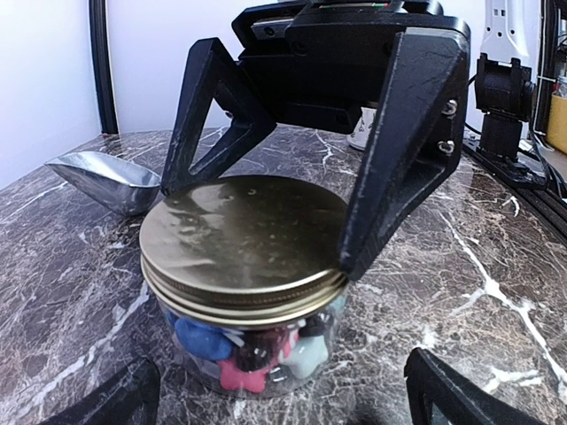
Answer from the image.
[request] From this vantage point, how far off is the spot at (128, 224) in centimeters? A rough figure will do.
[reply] approx. 24 centimetres
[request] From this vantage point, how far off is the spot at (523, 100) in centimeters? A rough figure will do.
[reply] approx. 28 centimetres
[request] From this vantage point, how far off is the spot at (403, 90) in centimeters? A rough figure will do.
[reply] approx. 8 centimetres
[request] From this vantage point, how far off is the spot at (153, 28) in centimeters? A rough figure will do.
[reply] approx. 54 centimetres
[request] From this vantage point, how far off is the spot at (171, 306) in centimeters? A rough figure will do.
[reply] approx. 9 centimetres
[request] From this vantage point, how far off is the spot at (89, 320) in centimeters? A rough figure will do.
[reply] approx. 14 centimetres
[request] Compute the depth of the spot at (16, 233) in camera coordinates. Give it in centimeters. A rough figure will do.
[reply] approx. 23 centimetres
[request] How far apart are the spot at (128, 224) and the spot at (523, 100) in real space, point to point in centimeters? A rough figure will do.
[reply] approx. 47 centimetres
